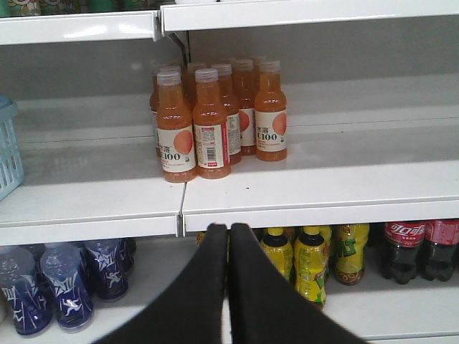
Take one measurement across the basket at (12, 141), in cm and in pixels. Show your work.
Real span ≈ 16.3 cm
Opposite edges: (12, 101), (12, 190)
Span in the image = 190 − 101 = 89 px
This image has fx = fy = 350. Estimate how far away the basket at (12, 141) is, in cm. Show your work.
Depth = focal length × real span / span in the image = 350 × 16.3 / 89 = 64.1 cm
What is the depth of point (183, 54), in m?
0.790
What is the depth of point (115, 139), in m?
0.871
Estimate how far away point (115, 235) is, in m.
0.564
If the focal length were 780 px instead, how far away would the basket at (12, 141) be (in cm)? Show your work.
Depth = focal length × real span / span in the image = 780 × 16.3 / 89 = 142.9 cm
